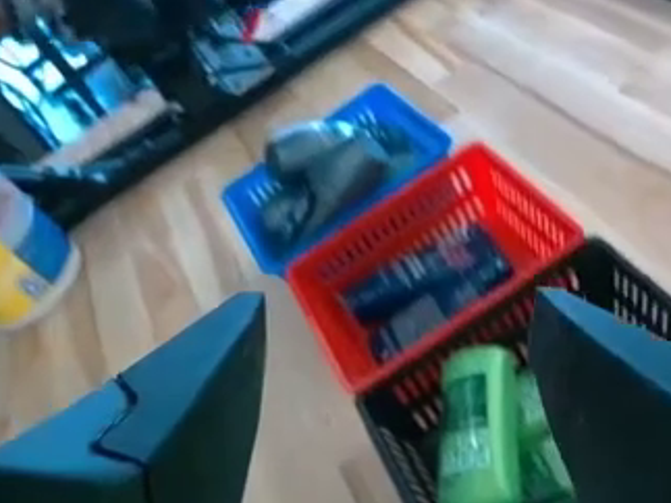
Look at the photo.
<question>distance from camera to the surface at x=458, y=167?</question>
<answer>0.432 m.</answer>
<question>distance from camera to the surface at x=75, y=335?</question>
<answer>0.580 m.</answer>
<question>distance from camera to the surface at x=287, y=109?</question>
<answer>0.667 m.</answer>
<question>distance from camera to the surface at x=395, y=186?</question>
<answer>0.447 m.</answer>
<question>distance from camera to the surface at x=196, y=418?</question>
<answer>0.071 m.</answer>
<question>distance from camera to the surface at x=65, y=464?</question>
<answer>0.058 m.</answer>
